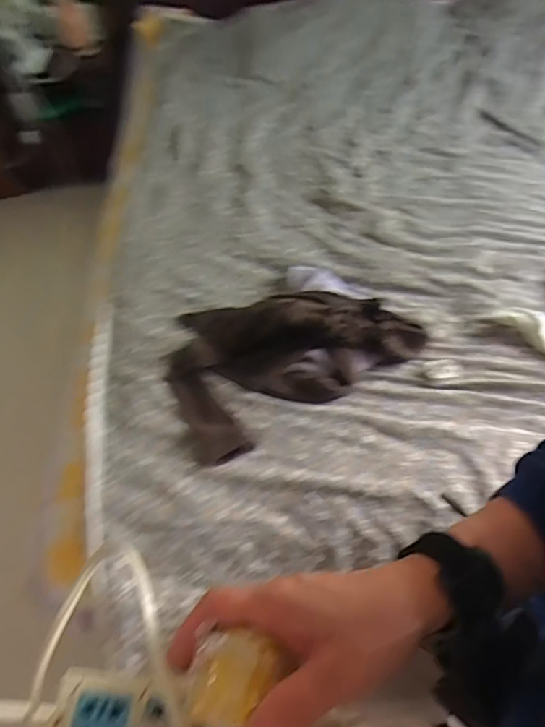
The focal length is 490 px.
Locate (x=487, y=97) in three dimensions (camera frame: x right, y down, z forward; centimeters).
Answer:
(65.9, -81.4, 149.2)

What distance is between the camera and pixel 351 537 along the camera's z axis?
2.615 ft

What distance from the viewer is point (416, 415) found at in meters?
0.90

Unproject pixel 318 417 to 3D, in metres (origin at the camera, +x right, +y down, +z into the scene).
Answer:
(0.085, 0.099, 0.899)

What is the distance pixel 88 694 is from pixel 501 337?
986mm

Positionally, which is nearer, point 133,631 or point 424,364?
point 133,631

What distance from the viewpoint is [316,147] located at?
1432mm

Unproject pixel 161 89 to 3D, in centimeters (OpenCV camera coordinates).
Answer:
(-38.8, -95.8, 170.5)

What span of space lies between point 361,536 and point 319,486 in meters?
0.10

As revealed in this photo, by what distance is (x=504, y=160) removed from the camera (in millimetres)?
1318

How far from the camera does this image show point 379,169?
1382 millimetres

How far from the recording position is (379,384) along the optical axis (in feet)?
3.14

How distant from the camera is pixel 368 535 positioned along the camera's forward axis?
794 millimetres

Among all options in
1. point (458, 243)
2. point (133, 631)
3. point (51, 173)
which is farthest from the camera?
point (51, 173)

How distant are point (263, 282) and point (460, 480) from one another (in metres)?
0.61

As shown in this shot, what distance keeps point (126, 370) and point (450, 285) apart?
29.18 inches

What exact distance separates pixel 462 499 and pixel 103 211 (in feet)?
4.31

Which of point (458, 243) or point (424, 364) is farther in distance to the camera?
point (458, 243)

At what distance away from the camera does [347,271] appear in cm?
113.9

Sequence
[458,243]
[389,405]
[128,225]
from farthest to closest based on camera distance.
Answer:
[128,225]
[458,243]
[389,405]

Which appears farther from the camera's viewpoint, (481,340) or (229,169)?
(229,169)

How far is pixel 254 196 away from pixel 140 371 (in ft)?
1.91

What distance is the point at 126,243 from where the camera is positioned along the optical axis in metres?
1.26
